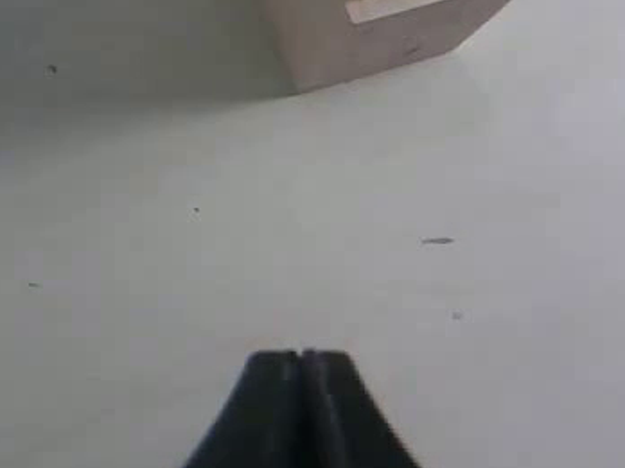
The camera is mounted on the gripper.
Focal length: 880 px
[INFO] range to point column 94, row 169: 0.348 m
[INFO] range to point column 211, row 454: 0.089 m
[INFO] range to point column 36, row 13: 0.353 m
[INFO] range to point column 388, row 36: 0.336 m
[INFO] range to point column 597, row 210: 0.404 m
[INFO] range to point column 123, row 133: 0.354 m
